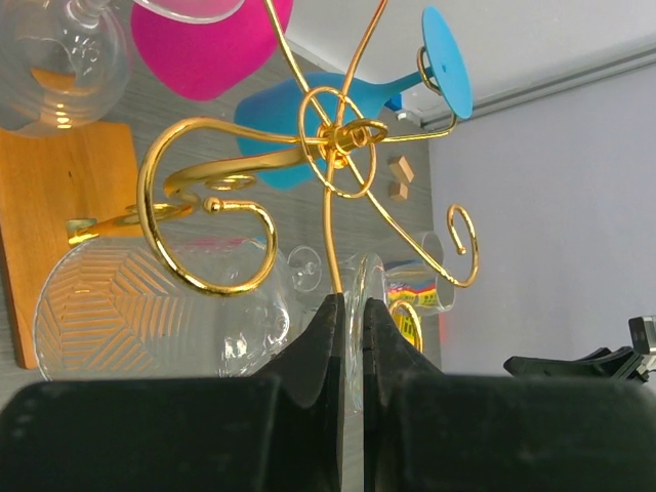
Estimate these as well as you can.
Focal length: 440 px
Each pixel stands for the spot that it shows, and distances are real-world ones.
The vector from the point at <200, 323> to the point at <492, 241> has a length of 0.844 m.
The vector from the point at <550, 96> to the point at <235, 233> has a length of 0.688 m.
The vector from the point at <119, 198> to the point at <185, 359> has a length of 0.339 m.
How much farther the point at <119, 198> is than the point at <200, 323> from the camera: 0.290 m.
